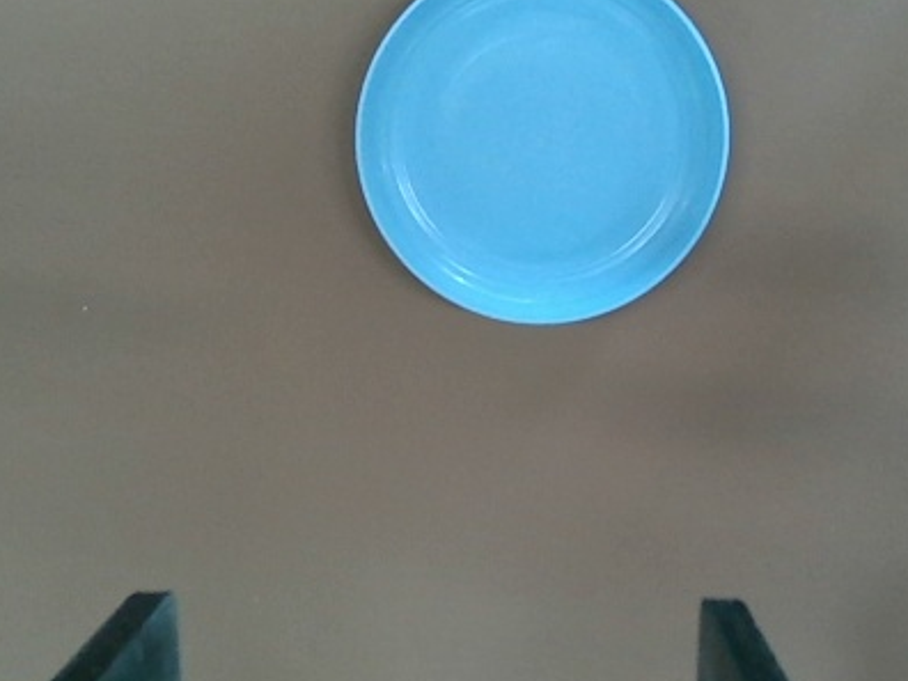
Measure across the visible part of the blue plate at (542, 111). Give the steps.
Real size ≈ 19.8 cm
Opposite edges: (358, 136), (728, 136)
Size in the image = 728 − 358 = 370 px
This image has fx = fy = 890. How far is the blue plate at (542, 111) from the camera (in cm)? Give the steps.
Depth = focal length × real size ÷ size in the image = 890 × 19.8 ÷ 370 = 47.6 cm
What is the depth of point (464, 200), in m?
0.498
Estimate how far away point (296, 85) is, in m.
0.486
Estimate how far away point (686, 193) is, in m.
0.490
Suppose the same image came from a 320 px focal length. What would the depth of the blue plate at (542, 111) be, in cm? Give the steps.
Depth = focal length × real size ÷ size in the image = 320 × 19.8 ÷ 370 = 17.1 cm
